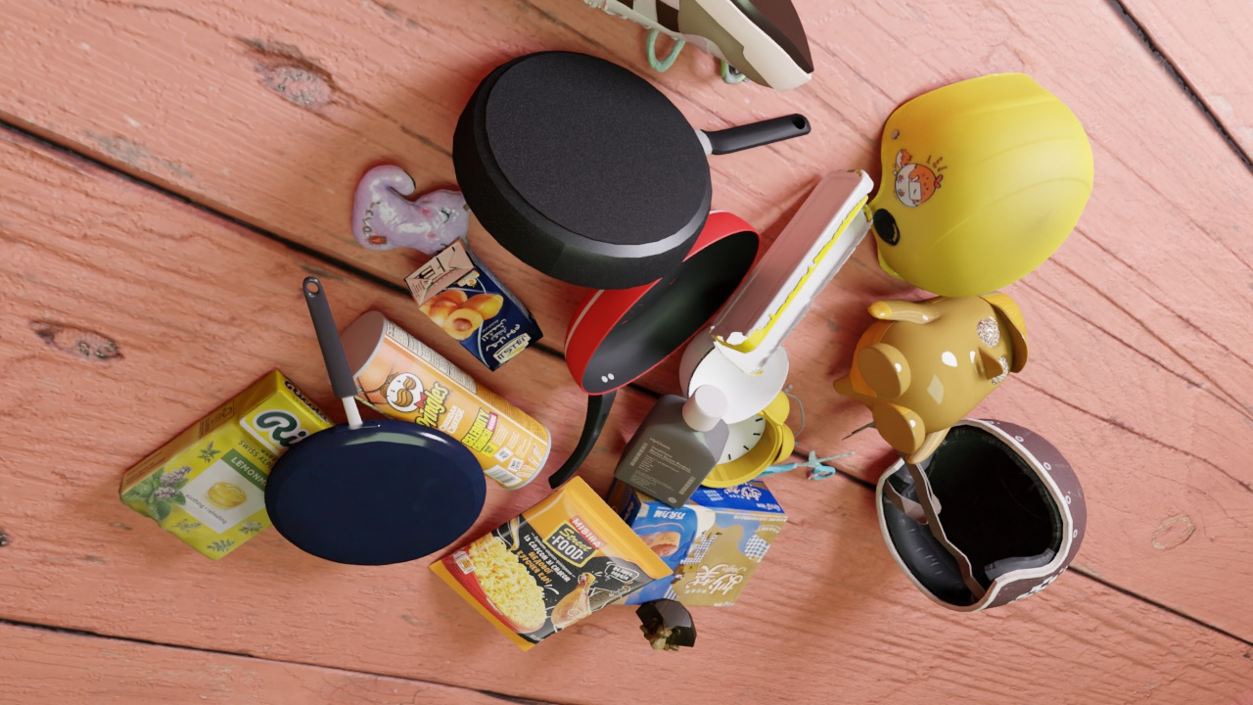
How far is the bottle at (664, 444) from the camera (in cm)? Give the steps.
Edges: (694, 397), (633, 487)
Physical span ≈ 11.2 cm
Span in the image = √((694 − 633)² + (487 − 397)²) = 109 px
Focal length ≈ 900 px
Distance from the camera = focal length × physical span / span in the image = 900 × 11.2 / 109 = 92.5 cm
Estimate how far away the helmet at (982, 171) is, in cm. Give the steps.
Edges: (871, 200), (1088, 198)
Physical span ≈ 21.3 cm
Span in the image = √((1088 − 871)² + (200 − 198)²) = 217 px
Distance from the camera = focal length × physical span / span in the image = 900 × 21.3 / 217 = 88.3 cm
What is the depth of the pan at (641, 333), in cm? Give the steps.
Edges: (759, 238), (549, 477)
Physical span ≈ 30.1 cm
Span in the image = √((759 − 549)² + (477 − 238)²) = 318 px
Distance from the camera = focal length × physical span / span in the image = 900 × 30.1 / 318 = 85.2 cm
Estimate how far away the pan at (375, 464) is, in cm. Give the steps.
Edges: (302, 285), (486, 493)
Physical span ≈ 24.2 cm
Span in the image = √((486 − 302)² + (493 − 285)²) = 278 px
Distance from the camera = focal length × physical span / span in the image = 900 × 24.2 / 278 = 78.3 cm
